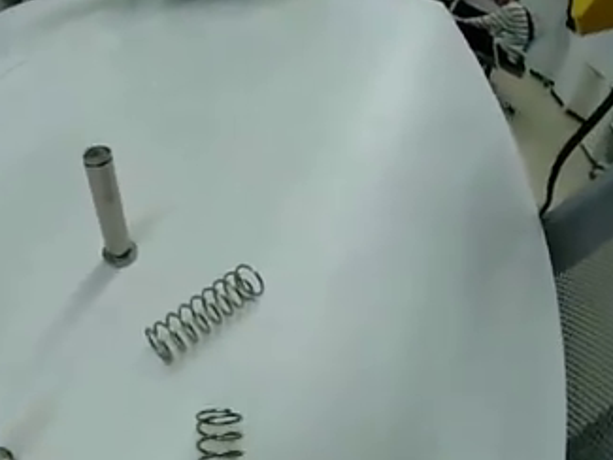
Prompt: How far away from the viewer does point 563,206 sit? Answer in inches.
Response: 10.8 inches, roughly.

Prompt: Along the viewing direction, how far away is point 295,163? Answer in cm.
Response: It's roughly 25.3 centimetres from the lens.

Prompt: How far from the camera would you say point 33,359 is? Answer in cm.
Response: Point 33,359 sits about 12.7 centimetres away.

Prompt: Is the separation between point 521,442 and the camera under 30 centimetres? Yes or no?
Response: yes

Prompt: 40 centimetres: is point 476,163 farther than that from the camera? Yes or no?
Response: no

